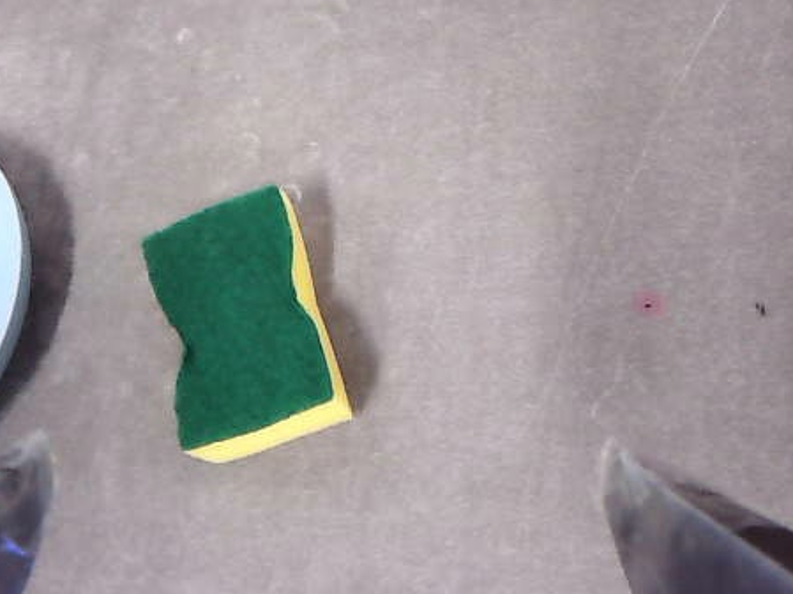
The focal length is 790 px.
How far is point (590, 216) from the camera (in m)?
0.32
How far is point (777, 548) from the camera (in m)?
0.10
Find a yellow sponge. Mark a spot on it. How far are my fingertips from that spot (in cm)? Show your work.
Where the fingertips would meet: pixel (331, 462), depth ≈ 13.4 cm
Yellow sponge: pixel (251, 324), depth ≈ 31.8 cm
Forward = object depth - fingertip depth = 31.8 - 13.4 = 18.4 cm
Right of the fingertips ≈ -3.2 cm
Down from the fingertips ≈ -2.0 cm
Distance = sqrt(forward^2 + right^2 + down^2) = sqrt(18.4^2 + (-3.2)^2 + (-2.0)^2) = 18.8 cm
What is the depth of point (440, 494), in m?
0.30
